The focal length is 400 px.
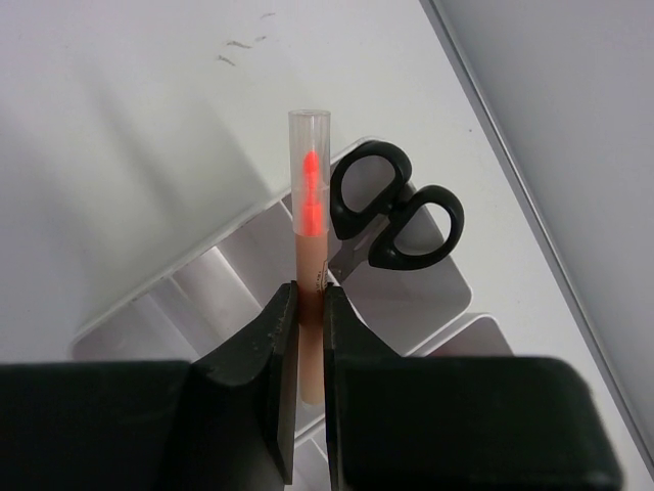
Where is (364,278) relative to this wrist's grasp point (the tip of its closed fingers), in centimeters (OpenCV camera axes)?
(2.6, 0.0, 8.0)

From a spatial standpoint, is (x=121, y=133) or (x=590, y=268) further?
(x=590, y=268)

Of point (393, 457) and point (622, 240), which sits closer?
point (393, 457)

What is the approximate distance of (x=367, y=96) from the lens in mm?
348

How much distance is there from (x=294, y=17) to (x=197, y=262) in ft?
0.69

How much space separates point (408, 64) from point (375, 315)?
0.865 feet

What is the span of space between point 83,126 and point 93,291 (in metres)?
0.10

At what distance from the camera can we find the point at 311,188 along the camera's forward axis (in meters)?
0.13

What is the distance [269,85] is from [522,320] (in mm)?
347

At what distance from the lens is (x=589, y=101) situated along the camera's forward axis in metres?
0.41

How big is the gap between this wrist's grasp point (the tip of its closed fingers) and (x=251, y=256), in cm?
10.9

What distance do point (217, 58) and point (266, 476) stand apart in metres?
0.28

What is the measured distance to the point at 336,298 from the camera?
129 mm

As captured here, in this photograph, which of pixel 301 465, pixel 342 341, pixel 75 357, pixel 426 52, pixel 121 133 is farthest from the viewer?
pixel 426 52

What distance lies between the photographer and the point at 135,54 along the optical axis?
251 mm

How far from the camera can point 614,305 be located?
514mm

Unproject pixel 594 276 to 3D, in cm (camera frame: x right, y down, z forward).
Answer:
(33.9, 4.0, 51.0)

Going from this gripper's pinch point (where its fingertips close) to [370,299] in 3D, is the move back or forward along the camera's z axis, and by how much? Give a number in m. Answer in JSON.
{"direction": "forward", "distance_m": 0.091}

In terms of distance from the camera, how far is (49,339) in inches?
8.35

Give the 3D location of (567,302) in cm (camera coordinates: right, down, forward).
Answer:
(29.6, 7.1, 49.6)

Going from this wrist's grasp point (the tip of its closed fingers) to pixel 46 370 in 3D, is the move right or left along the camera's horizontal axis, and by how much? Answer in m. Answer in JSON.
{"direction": "left", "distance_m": 0.017}

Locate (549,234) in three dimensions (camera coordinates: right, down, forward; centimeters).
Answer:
(27.4, -1.4, 50.0)

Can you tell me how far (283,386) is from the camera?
9.6 centimetres

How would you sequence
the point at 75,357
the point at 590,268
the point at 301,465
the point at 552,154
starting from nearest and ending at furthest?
the point at 75,357
the point at 301,465
the point at 552,154
the point at 590,268

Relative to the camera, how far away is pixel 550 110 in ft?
1.42

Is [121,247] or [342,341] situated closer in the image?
[342,341]

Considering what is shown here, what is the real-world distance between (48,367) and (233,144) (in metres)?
0.26
